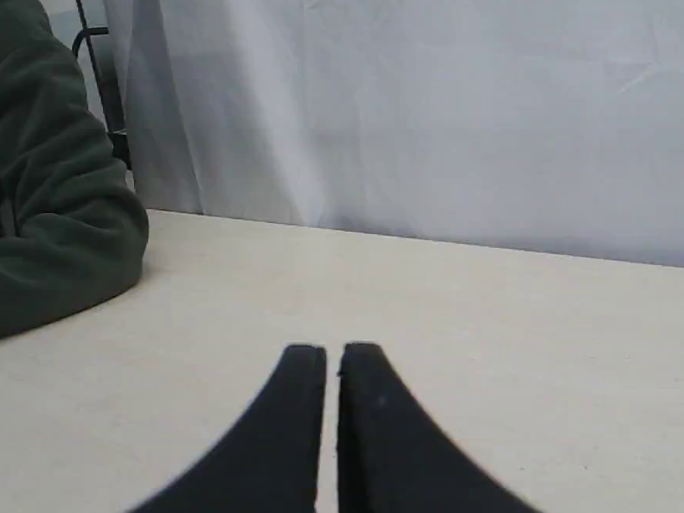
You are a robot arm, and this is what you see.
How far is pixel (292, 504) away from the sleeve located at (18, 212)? Looks like 28.0 inches.
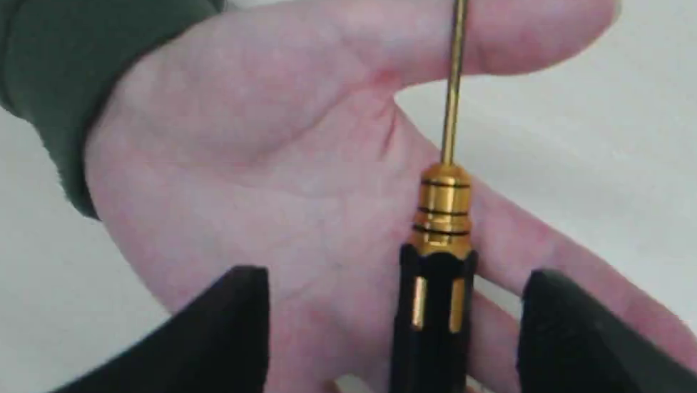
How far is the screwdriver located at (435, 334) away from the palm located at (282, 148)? Looks like 2.1 inches.
